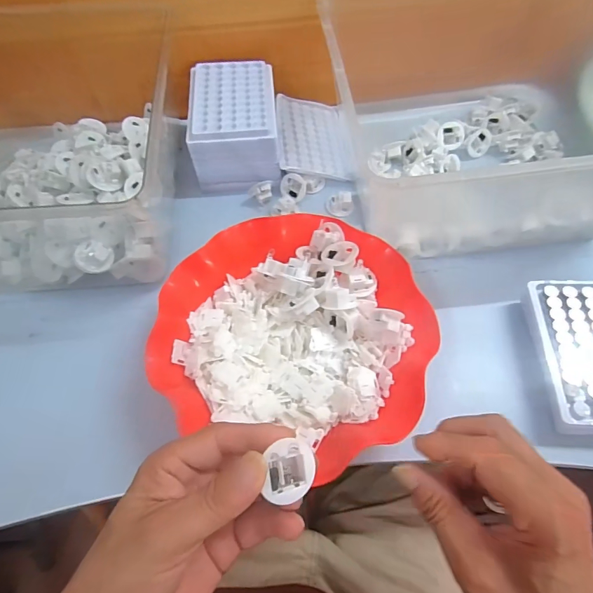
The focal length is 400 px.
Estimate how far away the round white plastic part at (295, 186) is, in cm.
47.7
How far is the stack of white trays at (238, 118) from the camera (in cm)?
48.1
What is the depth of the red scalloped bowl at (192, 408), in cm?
35.4
